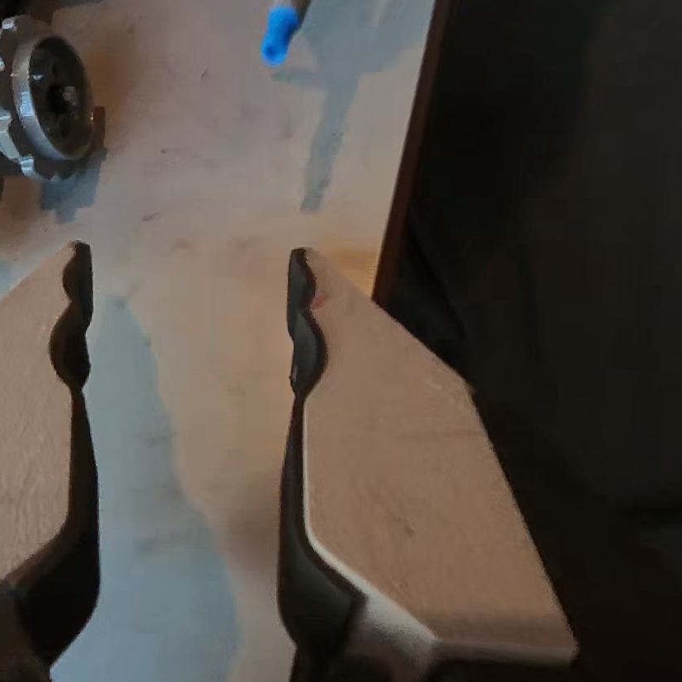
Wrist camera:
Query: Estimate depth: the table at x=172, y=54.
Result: ~7.0 inches
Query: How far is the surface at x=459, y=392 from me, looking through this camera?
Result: ~3.9 inches
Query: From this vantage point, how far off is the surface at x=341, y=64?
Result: ~6.8 inches
